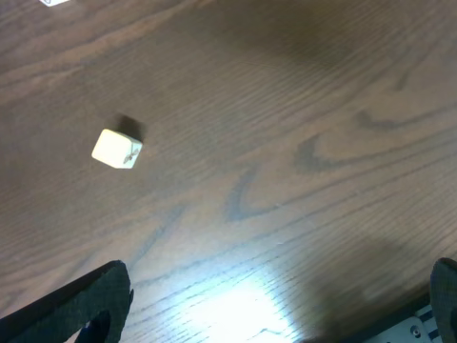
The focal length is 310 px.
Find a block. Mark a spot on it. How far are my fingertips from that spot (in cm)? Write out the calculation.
Where the fingertips would meet: pixel (274, 283), depth ≈ 9.5 cm
Block: pixel (118, 148), depth ≈ 29.7 cm
Ahead = object depth − fingertip depth = 29.7 − 9.5 = 20.2 cm
Right of the fingertips ≈ -15.1 cm
Down from the fingertips ≈ -5.6 cm
Total distance = √(ahead² + right² + down²) = √(20.2² + (-15.1)² + (-5.6)²) = 25.8 cm
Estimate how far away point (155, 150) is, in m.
0.33
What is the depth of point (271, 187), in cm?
33.0
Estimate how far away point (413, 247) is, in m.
0.33
